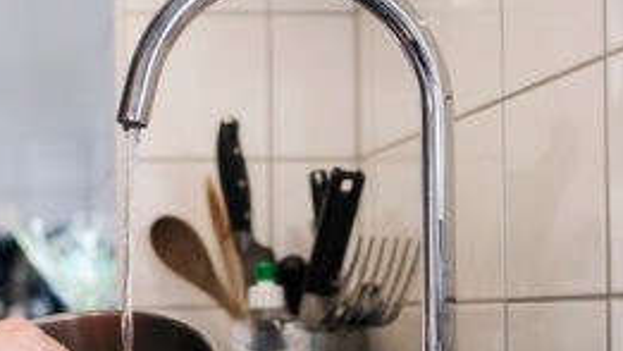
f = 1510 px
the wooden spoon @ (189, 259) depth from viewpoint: 4.3 feet
